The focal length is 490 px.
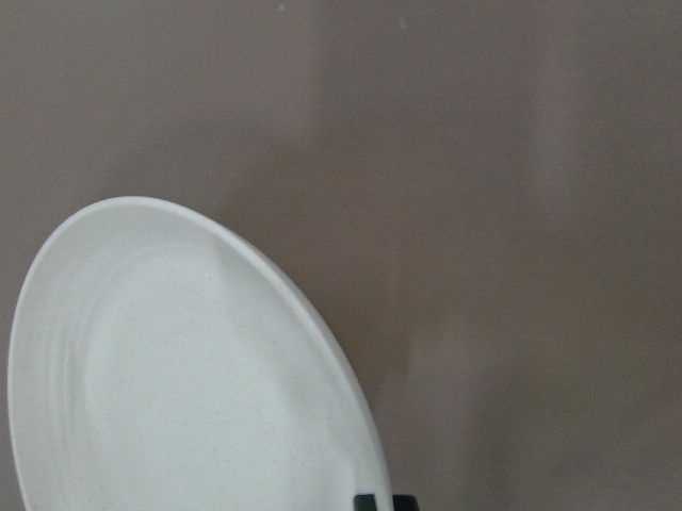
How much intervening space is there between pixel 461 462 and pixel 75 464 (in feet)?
0.600

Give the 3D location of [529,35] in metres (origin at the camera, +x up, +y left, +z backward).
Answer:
(0.075, -0.064, -0.169)

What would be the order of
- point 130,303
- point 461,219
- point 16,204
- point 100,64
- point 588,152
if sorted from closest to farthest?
point 588,152
point 461,219
point 130,303
point 100,64
point 16,204

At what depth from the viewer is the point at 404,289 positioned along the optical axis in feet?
0.670

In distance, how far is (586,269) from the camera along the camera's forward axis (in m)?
0.176

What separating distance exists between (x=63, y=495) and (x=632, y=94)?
0.295 metres

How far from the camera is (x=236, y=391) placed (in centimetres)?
20.1

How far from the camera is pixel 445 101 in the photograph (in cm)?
18.4

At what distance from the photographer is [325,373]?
0.190m

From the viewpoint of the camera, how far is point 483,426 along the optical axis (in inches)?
7.93

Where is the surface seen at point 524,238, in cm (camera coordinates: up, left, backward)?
(0.6, -6.8, -18.2)

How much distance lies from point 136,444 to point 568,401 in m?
0.188

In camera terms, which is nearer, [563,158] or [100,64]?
[563,158]

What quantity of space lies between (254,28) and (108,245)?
0.112 meters

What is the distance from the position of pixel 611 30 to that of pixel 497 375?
12.9 cm

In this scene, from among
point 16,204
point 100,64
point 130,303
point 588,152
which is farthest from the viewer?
point 16,204

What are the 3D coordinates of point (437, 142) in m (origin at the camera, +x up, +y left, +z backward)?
(0.043, -0.036, -0.188)

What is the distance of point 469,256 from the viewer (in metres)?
0.191

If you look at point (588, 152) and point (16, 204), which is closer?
point (588, 152)

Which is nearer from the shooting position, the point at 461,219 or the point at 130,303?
the point at 461,219

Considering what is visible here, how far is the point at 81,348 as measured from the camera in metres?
0.232

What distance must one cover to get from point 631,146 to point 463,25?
0.072m

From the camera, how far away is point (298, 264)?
0.722ft
